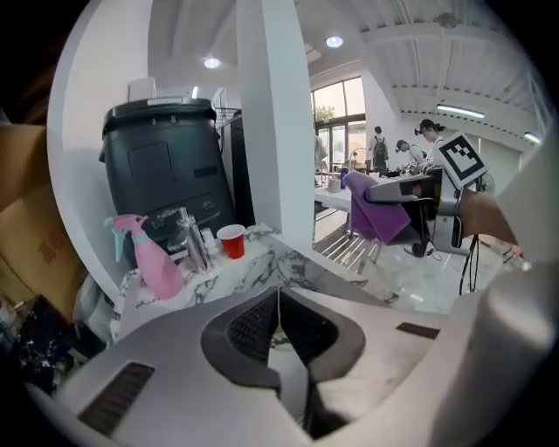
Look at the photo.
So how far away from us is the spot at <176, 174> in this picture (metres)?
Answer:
0.432 m
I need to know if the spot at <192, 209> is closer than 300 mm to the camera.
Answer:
No
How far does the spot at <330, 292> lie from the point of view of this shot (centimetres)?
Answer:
24.4 cm
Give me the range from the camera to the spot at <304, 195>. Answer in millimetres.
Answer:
548 mm
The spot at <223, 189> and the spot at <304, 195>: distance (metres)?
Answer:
0.402 m
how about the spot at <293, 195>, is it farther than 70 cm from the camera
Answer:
No
